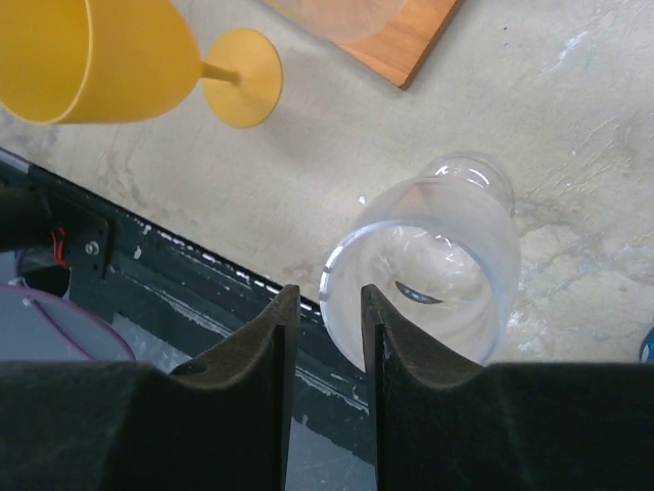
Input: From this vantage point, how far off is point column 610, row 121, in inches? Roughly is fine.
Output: 10 inches
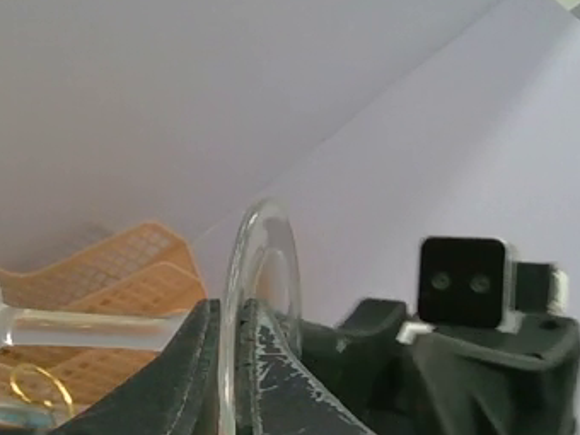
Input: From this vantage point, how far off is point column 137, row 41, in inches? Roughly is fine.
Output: 30 inches
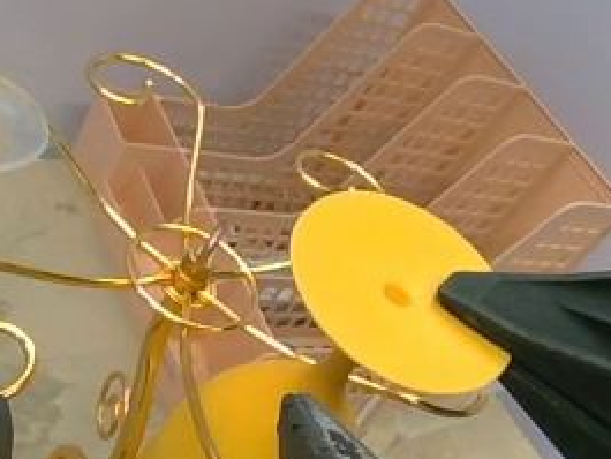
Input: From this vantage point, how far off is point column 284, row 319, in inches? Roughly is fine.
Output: 32 inches
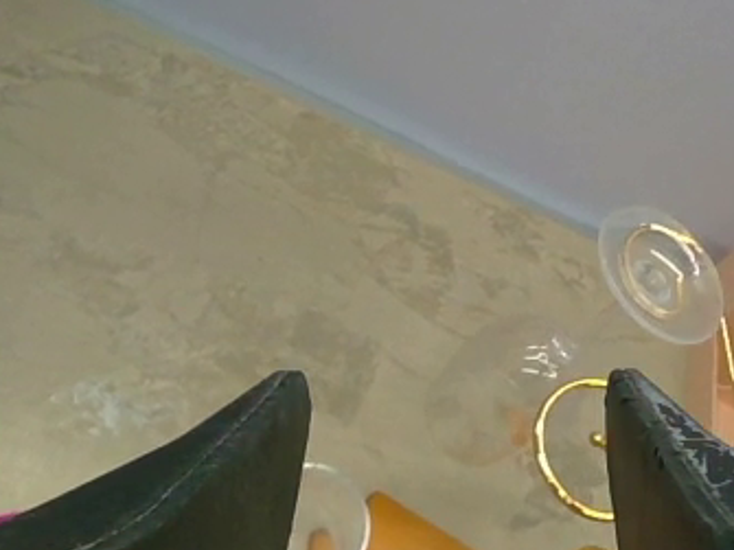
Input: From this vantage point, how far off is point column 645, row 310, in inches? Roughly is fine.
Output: 14 inches
